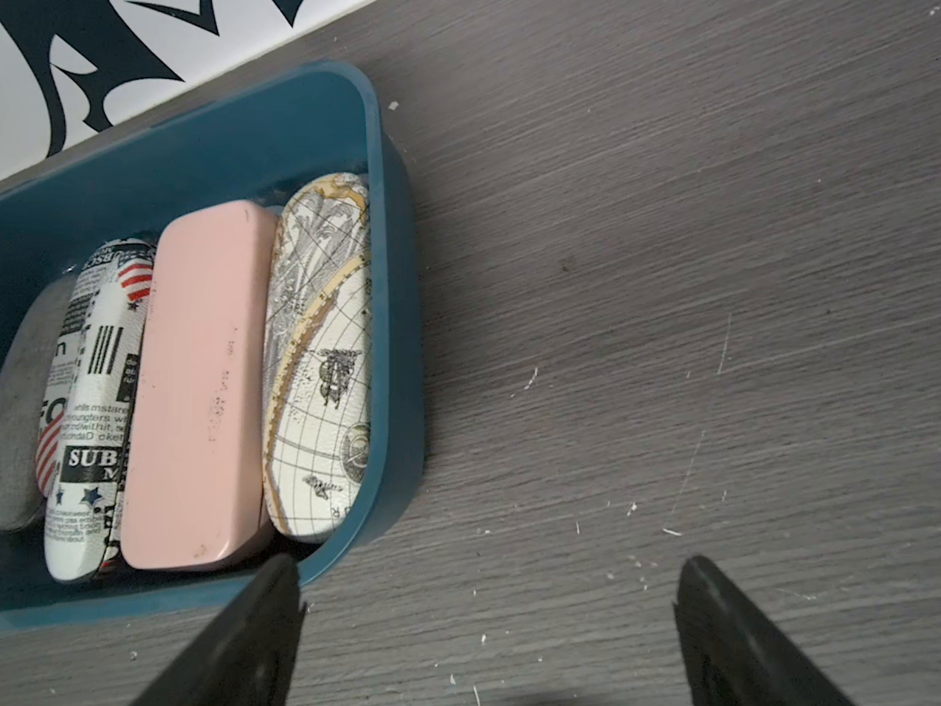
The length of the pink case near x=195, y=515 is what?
16.1 cm
